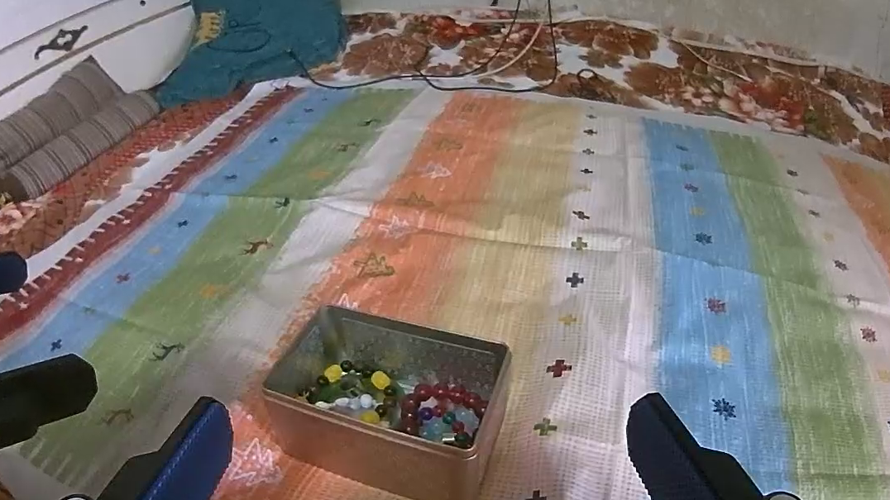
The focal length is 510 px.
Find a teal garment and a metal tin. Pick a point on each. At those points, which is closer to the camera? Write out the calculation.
Teal garment: at (266, 5), depth: about 104.7 cm
Metal tin: at (441, 475), depth: about 27.5 cm
Comparison: 27.5 < 104.7
Closer: metal tin
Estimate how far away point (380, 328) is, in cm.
35.7
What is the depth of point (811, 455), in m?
0.293
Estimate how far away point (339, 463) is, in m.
0.309
